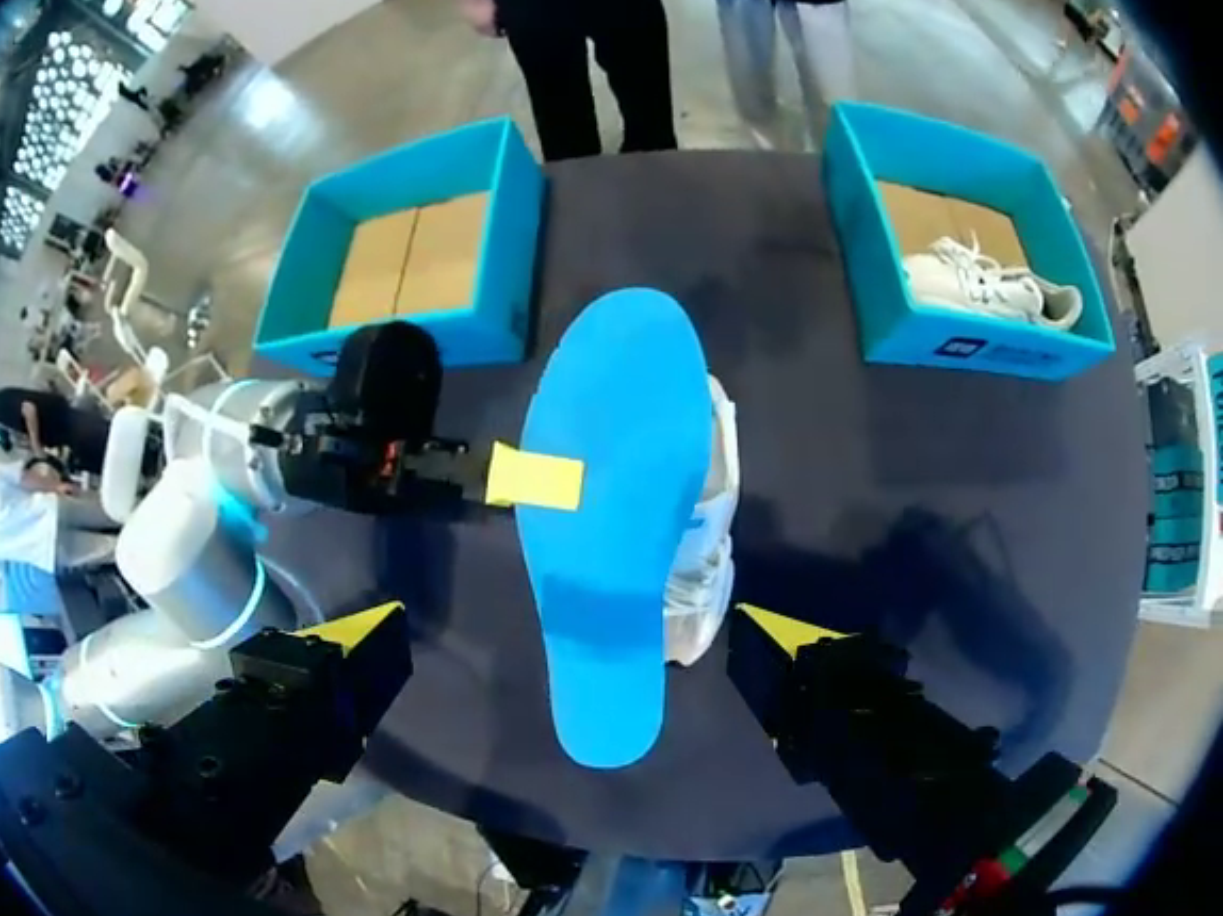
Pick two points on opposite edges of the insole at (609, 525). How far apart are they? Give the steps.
Physical span ≈ 7.5 cm
Edges: (515, 509), (679, 538)
Apparent span = √((679 - 515)² + (538 - 509)²) = 167 px
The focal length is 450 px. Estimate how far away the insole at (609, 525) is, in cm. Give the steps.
Distance from the camera = focal length × physical span / apparent span = 450 × 7.5 / 167 = 20.2 cm
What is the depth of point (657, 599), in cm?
19.0
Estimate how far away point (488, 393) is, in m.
0.55
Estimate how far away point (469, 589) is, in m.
0.51
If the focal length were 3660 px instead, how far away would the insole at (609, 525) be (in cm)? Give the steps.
Distance from the camera = focal length × physical span / apparent span = 3660 × 7.5 / 167 = 164.4 cm
